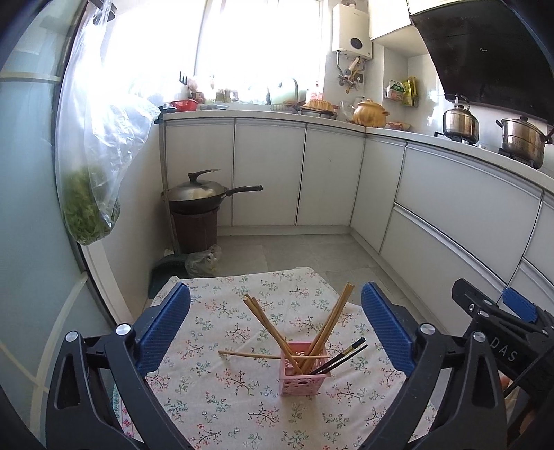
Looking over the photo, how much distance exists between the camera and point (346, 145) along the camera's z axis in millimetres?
1226

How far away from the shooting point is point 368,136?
3.888 feet

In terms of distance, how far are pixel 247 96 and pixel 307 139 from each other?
0.772 metres

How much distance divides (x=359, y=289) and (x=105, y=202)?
42.83 inches

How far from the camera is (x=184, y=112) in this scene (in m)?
0.976

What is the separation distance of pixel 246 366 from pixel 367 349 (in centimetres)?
27.8

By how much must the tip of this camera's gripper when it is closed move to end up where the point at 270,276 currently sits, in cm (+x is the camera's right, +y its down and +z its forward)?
(-2.0, 11.8, 50.9)

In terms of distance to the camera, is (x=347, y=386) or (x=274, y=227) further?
(x=274, y=227)

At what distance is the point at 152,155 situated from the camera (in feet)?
2.920

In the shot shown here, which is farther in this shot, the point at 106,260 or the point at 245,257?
the point at 245,257

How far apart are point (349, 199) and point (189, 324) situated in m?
1.268

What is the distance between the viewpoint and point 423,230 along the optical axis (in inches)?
31.64

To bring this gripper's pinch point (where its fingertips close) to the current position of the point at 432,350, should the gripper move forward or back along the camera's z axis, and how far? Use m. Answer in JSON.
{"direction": "back", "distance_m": 0.078}

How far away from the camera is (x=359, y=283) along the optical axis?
3.443 feet

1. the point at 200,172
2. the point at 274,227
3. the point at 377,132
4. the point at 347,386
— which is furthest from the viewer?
the point at 274,227

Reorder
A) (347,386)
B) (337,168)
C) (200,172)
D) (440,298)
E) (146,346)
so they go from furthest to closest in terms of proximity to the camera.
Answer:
(337,168) > (200,172) > (440,298) > (347,386) > (146,346)

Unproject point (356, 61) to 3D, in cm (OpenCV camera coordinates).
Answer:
(68.8, -143.4, 134.7)

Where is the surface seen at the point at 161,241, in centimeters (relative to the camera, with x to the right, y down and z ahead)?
(-63.9, 8.7, 105.9)

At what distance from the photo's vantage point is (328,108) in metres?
1.277

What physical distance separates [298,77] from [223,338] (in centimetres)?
187.4

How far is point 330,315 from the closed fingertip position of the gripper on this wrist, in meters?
0.252

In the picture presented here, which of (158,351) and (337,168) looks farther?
(337,168)

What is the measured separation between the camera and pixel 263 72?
4.735 ft

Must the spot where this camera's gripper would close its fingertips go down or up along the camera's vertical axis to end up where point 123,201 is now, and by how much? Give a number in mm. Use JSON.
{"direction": "up", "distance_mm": 122}

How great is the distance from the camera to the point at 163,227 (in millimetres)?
1104

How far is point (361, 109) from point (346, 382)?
4.554 feet

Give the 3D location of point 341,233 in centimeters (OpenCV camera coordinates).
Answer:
(47.5, 5.2, 153.0)
